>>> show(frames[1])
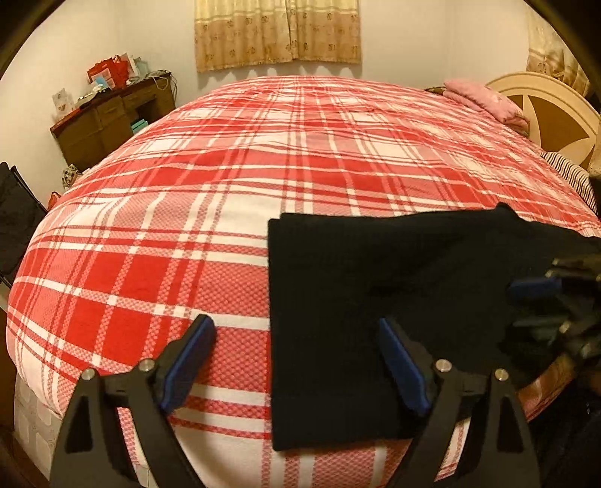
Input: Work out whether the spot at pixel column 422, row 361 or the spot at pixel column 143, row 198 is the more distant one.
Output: spot at pixel column 143, row 198
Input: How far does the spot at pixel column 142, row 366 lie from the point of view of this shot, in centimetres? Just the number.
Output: 6.5
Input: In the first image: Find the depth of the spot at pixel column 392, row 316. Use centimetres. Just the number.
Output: 11.2
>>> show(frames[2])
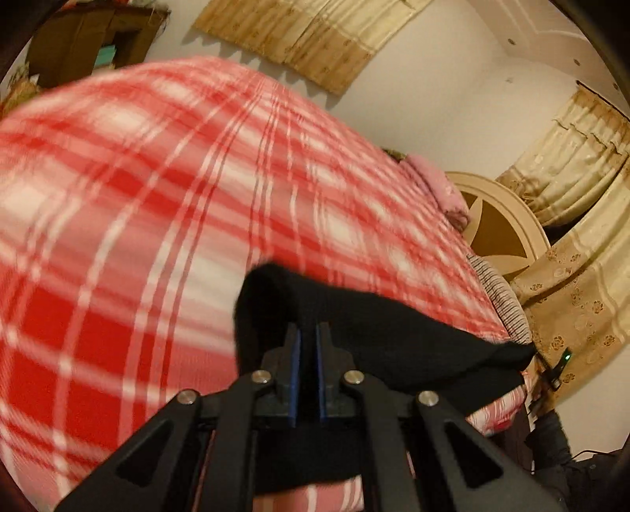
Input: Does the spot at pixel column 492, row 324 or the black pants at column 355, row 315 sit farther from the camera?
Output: spot at pixel column 492, row 324
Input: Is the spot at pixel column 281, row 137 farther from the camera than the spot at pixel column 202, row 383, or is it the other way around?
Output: spot at pixel column 281, row 137
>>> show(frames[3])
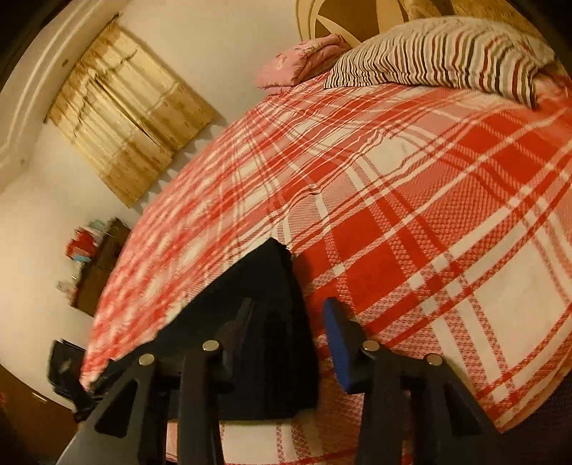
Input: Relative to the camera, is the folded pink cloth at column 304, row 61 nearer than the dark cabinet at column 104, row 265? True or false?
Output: True.
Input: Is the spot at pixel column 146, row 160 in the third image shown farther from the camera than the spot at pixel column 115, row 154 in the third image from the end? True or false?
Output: True.
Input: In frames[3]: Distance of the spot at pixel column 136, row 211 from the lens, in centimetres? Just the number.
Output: 231.6
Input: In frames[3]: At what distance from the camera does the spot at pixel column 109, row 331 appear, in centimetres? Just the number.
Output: 53.6
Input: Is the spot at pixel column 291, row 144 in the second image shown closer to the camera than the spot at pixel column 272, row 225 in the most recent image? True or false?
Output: False.
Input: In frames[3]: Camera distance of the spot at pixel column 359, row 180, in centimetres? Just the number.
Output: 18.0
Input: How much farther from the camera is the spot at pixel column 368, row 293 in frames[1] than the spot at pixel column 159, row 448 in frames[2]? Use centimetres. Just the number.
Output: 7.2
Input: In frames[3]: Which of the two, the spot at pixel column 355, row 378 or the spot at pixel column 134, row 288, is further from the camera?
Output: spot at pixel column 134, row 288
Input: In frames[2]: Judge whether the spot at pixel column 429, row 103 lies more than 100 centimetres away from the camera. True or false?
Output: True.
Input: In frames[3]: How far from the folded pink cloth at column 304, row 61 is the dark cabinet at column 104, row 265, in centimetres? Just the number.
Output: 259.8
